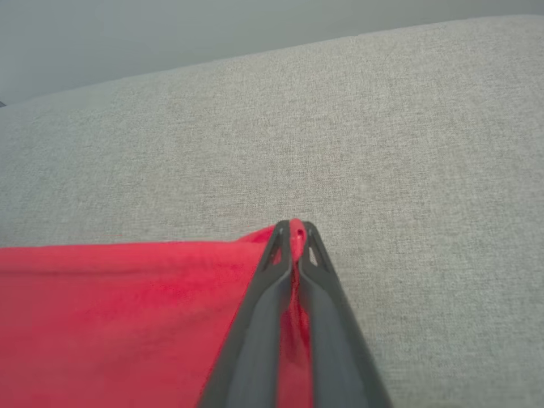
### Taking depth into account, what's the distance between the red fabric at pixel (81, 317) and the surface at (174, 90) (centimeters)? Round it.
Looks like 21 cm.

### please estimate depth for the surface at (21, 217)
Give it in centimeters. Round it.
Depth: 23 cm.

### Say the depth of the red fabric at pixel (81, 317). Give it in centimeters. Round it.
Its depth is about 18 cm.

### Estimate the camera's range to the surface at (417, 243). Give it in centimeters. Round it.
Estimated at 16 cm.

### How much greater is the camera distance to the surface at (174, 90) than to the surface at (504, 120) (centimeters)? Round it.
My estimate is 9 cm.

### Give the depth of the surface at (162, 152) relative to the camera. Give it in centimeters. Round it.
Somewhere near 23 cm.

### how far the surface at (417, 243) from the surface at (513, 246)
Give it in centimeters. Round it.
5 cm

